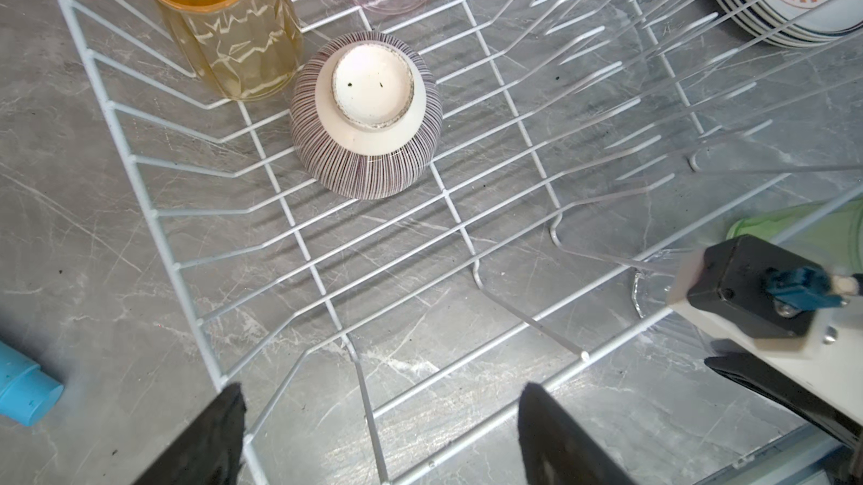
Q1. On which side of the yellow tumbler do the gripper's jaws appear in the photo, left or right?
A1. Right

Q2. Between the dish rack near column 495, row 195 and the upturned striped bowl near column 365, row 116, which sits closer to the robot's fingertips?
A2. The upturned striped bowl

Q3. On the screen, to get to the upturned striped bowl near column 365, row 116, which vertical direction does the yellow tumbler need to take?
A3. Down

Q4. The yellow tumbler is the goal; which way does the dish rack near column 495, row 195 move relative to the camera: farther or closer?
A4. Closer

